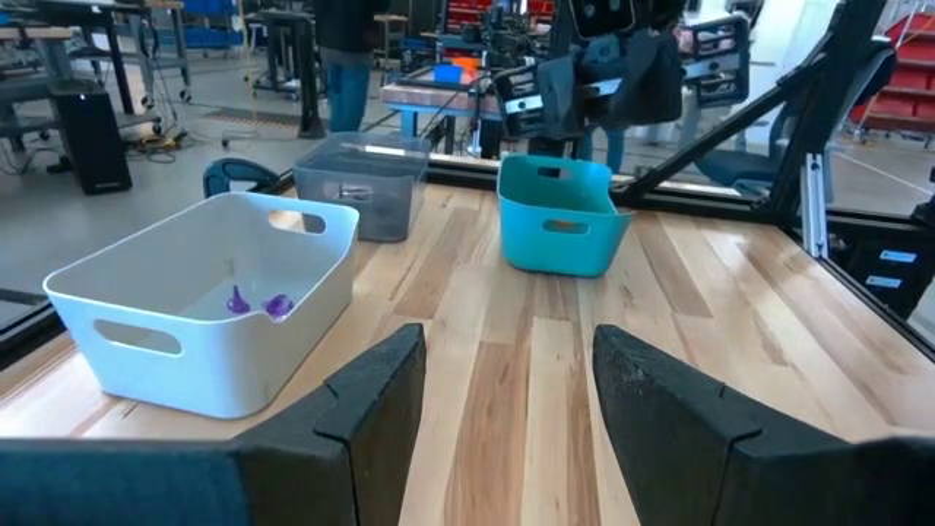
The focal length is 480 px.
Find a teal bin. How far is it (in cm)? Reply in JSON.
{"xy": [563, 225], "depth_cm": 49.4}
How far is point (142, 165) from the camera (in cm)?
345.0
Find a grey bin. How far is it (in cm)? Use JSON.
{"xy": [382, 180], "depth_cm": 51.4}
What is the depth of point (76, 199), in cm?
284.1
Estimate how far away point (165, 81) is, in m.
5.299
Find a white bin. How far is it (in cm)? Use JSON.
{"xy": [180, 355], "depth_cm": 27.9}
